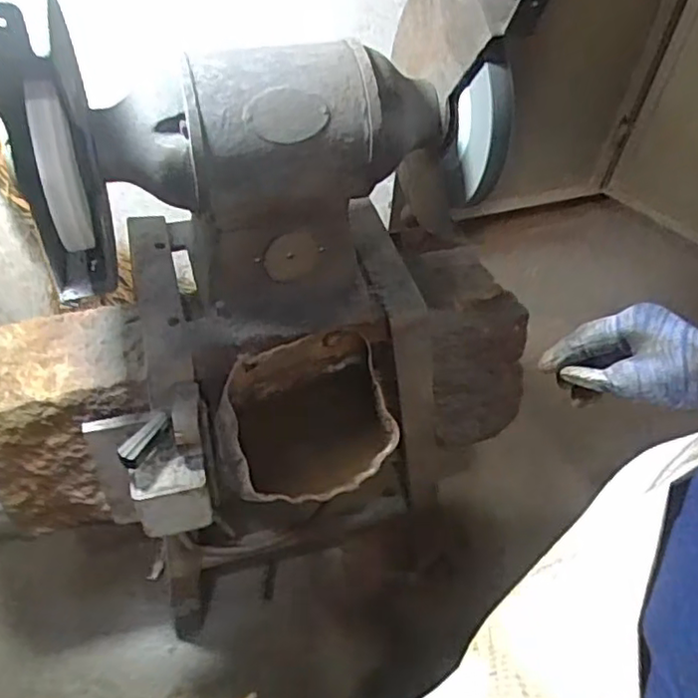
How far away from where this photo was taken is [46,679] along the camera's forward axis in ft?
3.87

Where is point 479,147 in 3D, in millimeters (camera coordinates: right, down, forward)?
(139, -215, 685)

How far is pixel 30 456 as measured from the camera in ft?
2.76

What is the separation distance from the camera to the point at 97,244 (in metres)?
0.63

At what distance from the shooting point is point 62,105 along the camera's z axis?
528mm

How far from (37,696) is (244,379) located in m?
0.82

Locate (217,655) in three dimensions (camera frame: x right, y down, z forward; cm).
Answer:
(-24.3, 56.4, 121.3)

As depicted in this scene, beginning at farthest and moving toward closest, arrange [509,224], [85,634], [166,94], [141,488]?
[509,224]
[85,634]
[141,488]
[166,94]

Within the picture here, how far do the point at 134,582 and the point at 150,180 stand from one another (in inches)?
37.15

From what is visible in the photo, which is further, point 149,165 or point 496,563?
point 496,563

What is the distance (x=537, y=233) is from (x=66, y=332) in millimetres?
1670

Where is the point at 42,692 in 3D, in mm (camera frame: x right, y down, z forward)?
(-546, 610, 1167)

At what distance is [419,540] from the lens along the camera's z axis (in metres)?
1.35

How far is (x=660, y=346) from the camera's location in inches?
17.25

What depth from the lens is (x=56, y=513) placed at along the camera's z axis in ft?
3.04

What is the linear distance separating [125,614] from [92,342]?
2.152 feet

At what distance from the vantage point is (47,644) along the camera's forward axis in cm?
121.9

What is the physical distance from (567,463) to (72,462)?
100.1 centimetres

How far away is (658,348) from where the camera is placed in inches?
17.27

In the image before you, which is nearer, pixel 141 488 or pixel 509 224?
pixel 141 488

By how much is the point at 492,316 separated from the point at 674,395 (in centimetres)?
54.1

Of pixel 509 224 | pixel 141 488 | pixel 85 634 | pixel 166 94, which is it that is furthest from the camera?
pixel 509 224

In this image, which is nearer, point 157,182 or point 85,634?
point 157,182
